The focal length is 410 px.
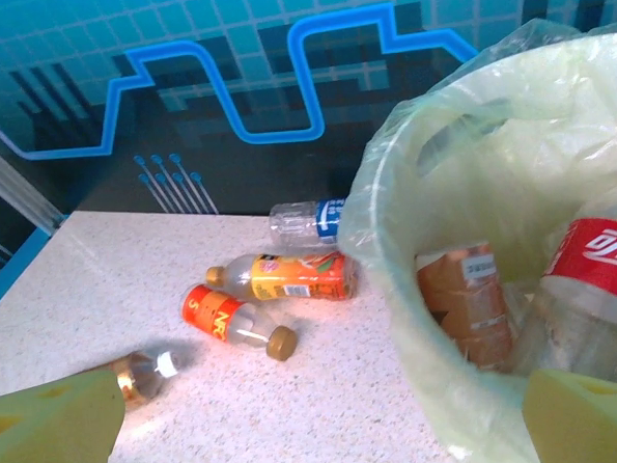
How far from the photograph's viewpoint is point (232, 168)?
24.58 inches

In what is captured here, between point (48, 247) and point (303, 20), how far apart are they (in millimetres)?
680

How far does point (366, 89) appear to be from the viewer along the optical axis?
0.464 m

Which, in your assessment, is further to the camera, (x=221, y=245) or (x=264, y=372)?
(x=221, y=245)

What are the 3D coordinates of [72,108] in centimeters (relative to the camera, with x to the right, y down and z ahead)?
(-35.8, -18.6, 61.9)

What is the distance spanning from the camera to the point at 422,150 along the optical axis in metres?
0.270

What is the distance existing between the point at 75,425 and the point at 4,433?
13 millimetres

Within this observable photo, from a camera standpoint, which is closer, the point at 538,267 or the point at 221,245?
the point at 538,267

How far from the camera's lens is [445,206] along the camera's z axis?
308 millimetres

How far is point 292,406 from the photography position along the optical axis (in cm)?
46.0

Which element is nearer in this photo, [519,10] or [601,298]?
[601,298]

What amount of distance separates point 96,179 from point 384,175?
2.223 feet

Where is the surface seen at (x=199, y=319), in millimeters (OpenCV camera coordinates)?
(-137, 111, 513)

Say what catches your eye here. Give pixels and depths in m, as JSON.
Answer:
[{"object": "red-labelled bottle", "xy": [605, 262], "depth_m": 0.240}, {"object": "bin", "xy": [397, 194], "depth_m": 0.232}]

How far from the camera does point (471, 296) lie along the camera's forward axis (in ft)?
0.895

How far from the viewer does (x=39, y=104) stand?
2.076 feet

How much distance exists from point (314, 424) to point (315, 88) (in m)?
0.382

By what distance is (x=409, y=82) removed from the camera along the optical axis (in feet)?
1.456
